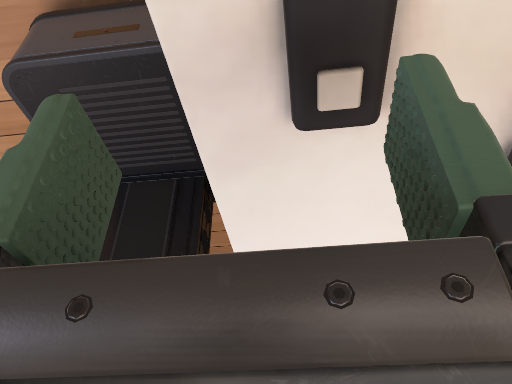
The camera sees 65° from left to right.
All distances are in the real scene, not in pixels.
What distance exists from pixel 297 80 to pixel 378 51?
0.036m

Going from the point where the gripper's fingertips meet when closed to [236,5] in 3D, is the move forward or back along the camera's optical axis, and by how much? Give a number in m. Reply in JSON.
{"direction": "forward", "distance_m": 0.037}

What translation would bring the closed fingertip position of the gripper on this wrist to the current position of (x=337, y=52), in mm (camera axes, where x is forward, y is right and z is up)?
(39, 40, 37)

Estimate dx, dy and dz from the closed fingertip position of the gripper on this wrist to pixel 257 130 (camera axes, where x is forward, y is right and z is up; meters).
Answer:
(0.093, 0.006, 0.012)

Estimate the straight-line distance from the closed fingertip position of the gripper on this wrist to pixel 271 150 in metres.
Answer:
0.107

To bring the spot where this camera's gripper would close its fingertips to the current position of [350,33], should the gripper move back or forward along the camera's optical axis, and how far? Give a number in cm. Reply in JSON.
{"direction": "forward", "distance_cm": 3.2}

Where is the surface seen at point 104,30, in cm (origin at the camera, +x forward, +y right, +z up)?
(80.4, -30.6, 32.6)

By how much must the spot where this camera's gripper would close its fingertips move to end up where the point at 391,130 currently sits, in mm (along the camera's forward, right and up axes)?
(-7, 47, -3)

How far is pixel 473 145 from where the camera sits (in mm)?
86

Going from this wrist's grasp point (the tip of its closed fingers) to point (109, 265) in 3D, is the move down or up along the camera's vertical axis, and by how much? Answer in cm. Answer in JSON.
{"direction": "down", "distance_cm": 3.6}

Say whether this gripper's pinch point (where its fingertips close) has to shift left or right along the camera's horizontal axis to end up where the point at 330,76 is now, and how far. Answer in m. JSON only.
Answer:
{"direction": "right", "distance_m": 0.037}

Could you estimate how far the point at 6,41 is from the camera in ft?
3.323

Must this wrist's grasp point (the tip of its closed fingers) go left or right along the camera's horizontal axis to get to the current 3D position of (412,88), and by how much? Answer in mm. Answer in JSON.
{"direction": "right", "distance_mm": 45}

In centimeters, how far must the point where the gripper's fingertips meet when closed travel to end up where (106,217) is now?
5.5

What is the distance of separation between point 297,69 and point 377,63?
1.36 inches

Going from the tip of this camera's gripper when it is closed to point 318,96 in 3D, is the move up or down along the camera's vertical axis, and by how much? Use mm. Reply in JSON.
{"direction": "up", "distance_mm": 21}

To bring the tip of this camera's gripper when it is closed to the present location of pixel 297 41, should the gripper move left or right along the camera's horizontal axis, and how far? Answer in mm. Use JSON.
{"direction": "right", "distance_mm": 22}

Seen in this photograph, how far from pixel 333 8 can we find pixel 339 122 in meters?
0.060

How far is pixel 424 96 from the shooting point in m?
0.098

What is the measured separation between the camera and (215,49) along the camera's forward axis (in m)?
0.183
